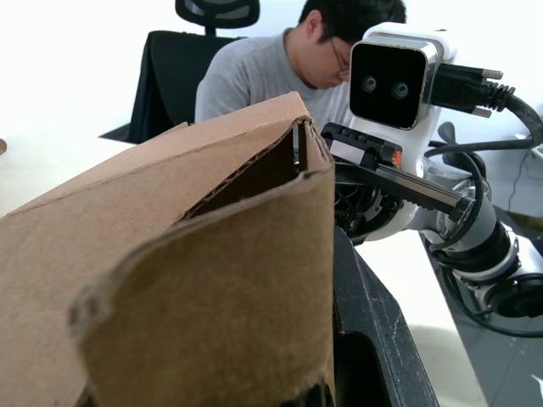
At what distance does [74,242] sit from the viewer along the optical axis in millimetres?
72

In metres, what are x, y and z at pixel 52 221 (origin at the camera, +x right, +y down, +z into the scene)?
(-0.056, 0.005, 0.084)

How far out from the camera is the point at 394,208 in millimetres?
179

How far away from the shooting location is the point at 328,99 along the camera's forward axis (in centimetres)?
85.2

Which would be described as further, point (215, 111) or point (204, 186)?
point (215, 111)

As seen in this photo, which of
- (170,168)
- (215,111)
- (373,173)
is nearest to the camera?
(170,168)

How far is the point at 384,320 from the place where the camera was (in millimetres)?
63

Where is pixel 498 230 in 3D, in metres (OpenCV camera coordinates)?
(0.194, 0.024, 0.283)

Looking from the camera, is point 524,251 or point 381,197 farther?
point 524,251

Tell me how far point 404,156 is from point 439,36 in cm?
5.9

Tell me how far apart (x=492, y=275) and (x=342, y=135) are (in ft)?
0.740

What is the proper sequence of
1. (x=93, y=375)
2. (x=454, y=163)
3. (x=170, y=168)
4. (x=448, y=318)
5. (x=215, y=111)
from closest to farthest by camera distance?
(x=93, y=375) < (x=170, y=168) < (x=454, y=163) < (x=448, y=318) < (x=215, y=111)

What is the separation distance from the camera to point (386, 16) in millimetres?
655

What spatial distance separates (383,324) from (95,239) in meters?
0.059

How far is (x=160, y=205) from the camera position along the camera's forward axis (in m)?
0.066

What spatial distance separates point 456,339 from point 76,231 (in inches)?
17.79

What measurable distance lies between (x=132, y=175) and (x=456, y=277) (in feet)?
1.079

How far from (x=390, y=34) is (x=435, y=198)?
0.086 meters

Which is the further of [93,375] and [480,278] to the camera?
[480,278]

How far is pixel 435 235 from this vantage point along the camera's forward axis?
263mm

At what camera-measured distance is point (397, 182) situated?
0.520 feet

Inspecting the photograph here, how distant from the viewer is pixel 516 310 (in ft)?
1.026

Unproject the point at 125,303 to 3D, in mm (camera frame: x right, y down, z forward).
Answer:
(-22, 15, 49)
